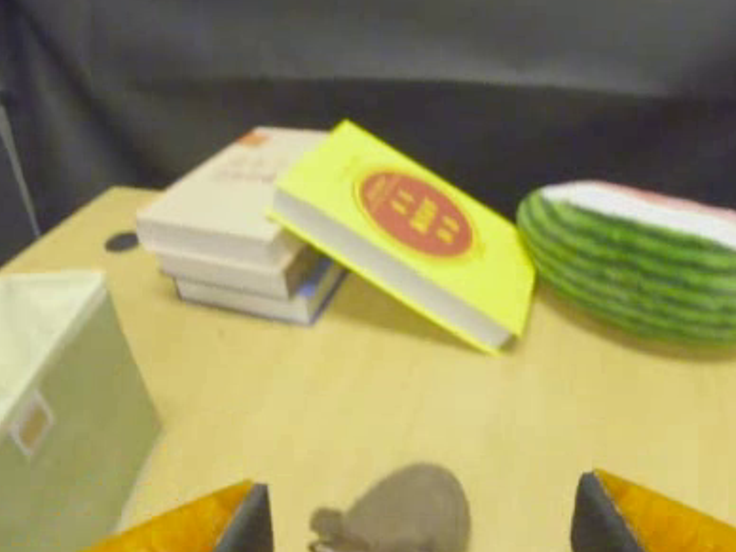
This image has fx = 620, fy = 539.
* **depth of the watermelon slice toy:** 495 mm
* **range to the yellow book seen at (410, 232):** 577 mm
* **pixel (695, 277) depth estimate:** 481 mm
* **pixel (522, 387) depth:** 519 mm
